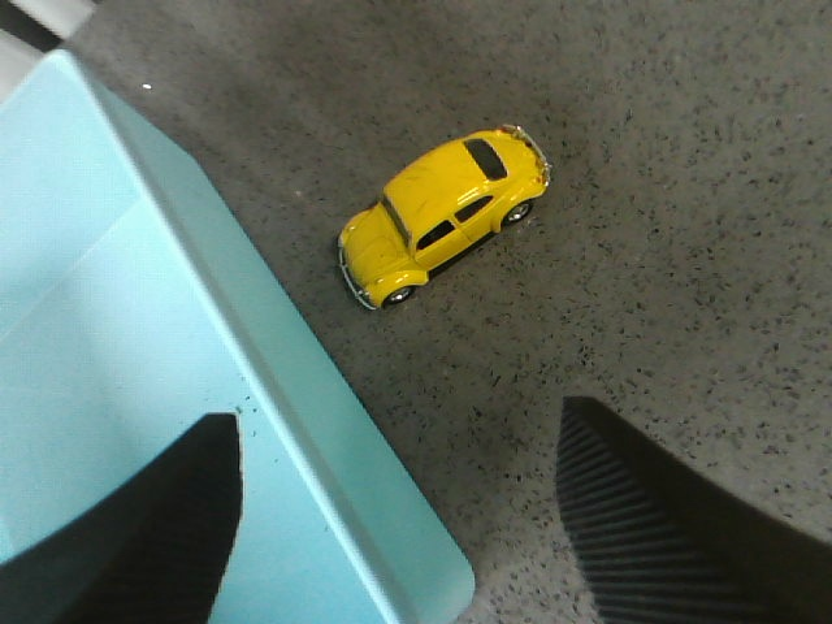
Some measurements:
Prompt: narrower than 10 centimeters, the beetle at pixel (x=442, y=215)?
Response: Yes.

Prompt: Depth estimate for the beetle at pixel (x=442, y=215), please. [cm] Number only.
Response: 28.0

